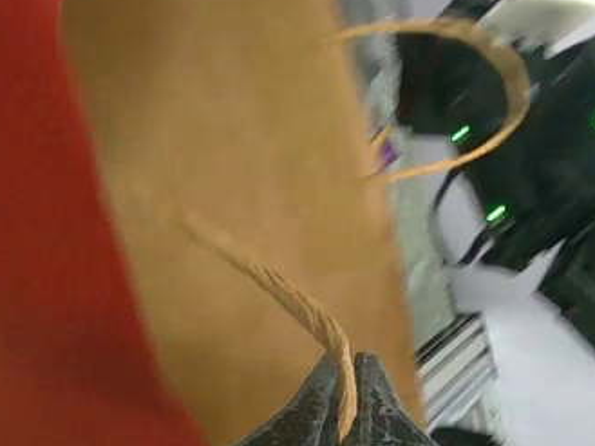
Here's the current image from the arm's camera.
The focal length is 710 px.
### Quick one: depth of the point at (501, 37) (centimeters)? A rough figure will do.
40

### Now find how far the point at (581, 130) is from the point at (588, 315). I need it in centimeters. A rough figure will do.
10

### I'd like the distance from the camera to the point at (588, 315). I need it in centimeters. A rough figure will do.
36

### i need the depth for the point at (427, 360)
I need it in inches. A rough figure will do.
30

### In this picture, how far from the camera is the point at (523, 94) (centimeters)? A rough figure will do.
39

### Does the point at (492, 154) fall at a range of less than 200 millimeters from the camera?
no

